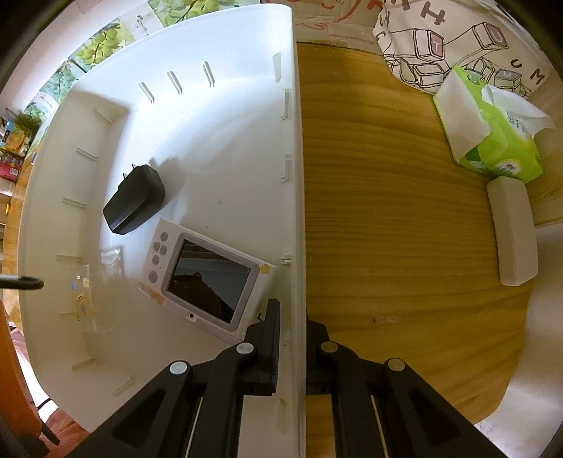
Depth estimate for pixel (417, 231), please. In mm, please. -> 151 millimetres.
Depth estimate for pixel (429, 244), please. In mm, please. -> 149 millimetres.
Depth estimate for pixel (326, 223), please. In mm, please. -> 153 millimetres.
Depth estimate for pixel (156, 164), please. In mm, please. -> 163 millimetres.
